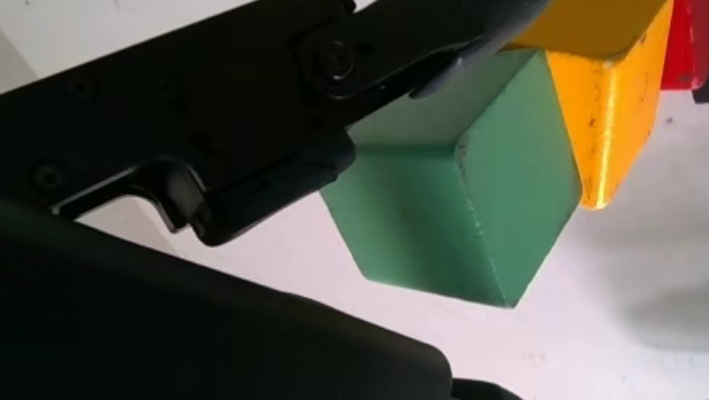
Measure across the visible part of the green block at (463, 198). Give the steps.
True span ≈ 6.3 cm
Edge pixels: (352, 251), (570, 149)
Span in pixels = sqrt((570 - 352)^2 + (251 - 149)^2) = 241 px
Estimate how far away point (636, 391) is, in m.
0.374
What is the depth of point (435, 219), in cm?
14.3
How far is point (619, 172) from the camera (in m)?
0.181
